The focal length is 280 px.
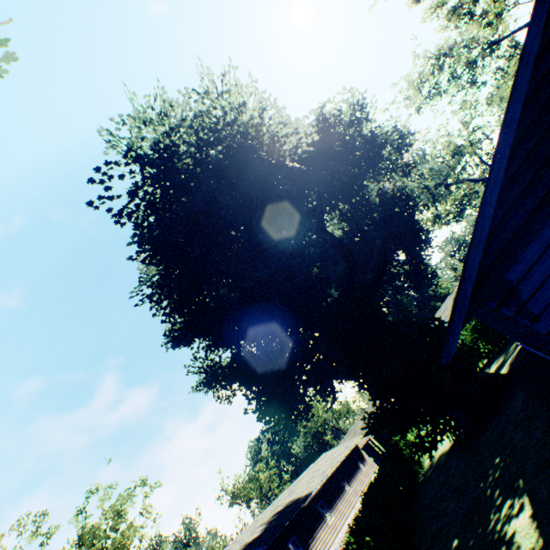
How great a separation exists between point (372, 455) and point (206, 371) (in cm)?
3333

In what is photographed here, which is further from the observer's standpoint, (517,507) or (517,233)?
(517,507)

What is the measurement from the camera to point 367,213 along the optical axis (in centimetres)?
1978

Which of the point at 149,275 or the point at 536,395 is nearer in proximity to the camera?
the point at 536,395

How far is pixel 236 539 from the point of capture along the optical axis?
76.4 feet

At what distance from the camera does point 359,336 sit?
62.6 feet

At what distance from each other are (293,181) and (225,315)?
34.1ft

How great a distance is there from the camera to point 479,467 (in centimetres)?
1142

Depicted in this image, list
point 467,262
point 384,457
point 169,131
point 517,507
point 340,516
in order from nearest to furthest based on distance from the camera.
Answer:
point 467,262
point 517,507
point 169,131
point 384,457
point 340,516

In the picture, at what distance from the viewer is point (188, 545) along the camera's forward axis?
7956cm

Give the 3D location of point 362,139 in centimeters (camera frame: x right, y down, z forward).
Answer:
(585, -908, 1845)

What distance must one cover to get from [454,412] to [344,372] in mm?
6330

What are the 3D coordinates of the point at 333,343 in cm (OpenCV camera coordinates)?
(409, 475, 1912)

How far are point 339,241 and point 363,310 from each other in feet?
16.7

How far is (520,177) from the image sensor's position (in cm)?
486

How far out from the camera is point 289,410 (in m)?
22.7

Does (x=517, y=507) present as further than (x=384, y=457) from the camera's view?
No

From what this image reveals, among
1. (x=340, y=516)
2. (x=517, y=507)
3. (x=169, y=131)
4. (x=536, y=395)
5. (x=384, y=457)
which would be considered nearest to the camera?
(x=517, y=507)

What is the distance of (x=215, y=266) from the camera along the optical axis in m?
18.0

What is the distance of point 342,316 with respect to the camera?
65.2ft

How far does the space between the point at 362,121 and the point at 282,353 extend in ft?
57.8

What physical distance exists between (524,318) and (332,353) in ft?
52.0

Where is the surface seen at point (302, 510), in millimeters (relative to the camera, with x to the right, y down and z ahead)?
(2385, 20145, 23484)
